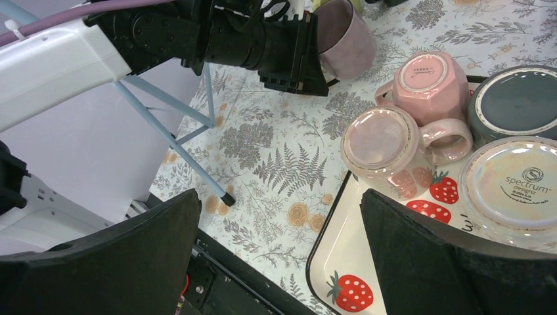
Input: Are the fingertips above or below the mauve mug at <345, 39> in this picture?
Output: below
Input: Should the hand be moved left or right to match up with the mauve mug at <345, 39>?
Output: right
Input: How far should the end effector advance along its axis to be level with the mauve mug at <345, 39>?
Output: approx. 11.2 in
